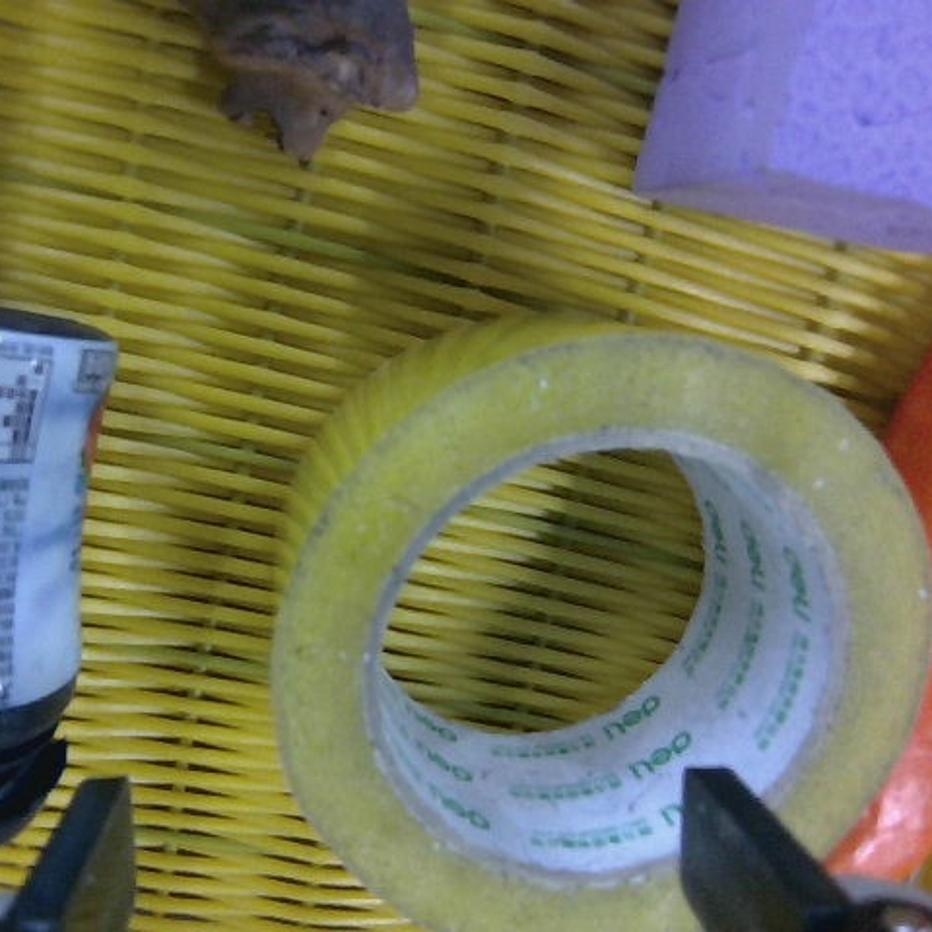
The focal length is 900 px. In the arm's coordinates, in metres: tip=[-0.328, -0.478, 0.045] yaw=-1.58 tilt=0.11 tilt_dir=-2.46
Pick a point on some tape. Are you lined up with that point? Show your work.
Tape: at (789, 684)
Going straight down, the gripper lands at: (400, 791)
Offset right in the picture ≈ 0.072 m
Offset up in the picture ≈ 0.015 m
Picture right, in the arm's axes = (cos(yaw), sin(yaw)) = (cos(-1.58), sin(-1.58)) = (-0.009, -1.000)
Picture up, in the arm's axes = (-sin(yaw), cos(yaw)) = (1.000, -0.009)
Move = offset right * picture right + offset up * picture up = 0.072 * (-0.009, -1.000) + 0.015 * (1.000, -0.009) = (0.014, -0.072) m
Target = tip + move = (-0.328, -0.478) + (0.014, -0.072) = (-0.314, -0.550) m
Distance to move = sqrt(0.014^2 + (-0.072)^2) = 0.073 m
Lined up (within 0.02 m)? 0.073 >= 0.02, so no
